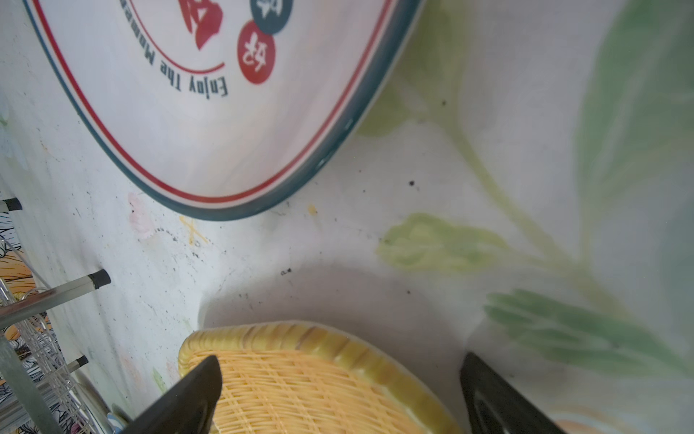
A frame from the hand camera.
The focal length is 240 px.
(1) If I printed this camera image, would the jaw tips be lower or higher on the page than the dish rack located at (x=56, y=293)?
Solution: lower
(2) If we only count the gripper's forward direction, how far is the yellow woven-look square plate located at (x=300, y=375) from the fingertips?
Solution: 0.3 inches
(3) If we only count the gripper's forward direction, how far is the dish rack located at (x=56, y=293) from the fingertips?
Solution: 4.6 inches
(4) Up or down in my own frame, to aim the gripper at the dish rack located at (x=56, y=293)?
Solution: down
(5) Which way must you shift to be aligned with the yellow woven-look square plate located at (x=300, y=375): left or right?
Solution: left
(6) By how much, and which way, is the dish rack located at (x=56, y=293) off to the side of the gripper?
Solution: left by 10.8 inches
